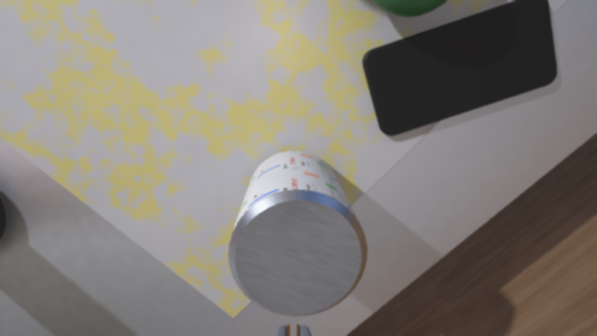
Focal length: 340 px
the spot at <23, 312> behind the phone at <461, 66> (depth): 0.047 m.
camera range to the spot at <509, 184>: 0.290 m.
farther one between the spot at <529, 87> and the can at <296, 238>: The spot at <529, 87>.
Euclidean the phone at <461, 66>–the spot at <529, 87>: 0.057 m.
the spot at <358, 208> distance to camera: 0.290 m.
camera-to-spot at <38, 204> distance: 0.279 m.
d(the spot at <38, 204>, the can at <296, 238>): 0.236 m.
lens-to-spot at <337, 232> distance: 0.174 m.
